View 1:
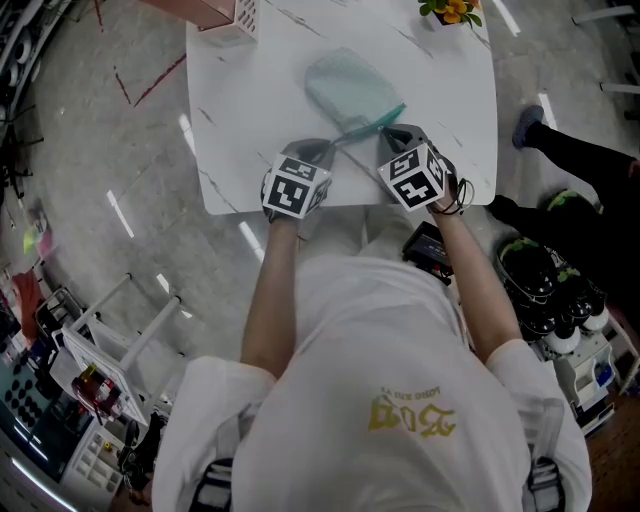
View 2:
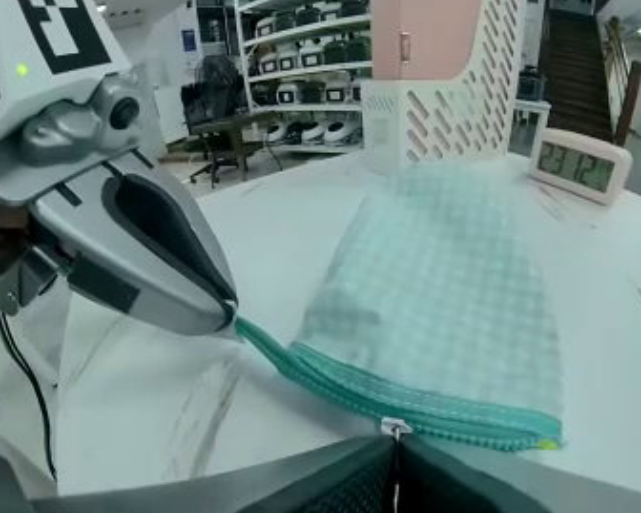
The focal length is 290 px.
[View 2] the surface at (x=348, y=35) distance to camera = 2.7 m
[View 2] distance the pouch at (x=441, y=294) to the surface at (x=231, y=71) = 4.9 m
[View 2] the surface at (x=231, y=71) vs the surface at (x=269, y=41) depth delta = 1.0 m
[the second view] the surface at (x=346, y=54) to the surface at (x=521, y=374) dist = 3.2 m
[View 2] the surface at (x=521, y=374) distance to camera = 0.1 m
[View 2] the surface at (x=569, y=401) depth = 0.1 m
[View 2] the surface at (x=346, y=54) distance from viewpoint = 2.6 m
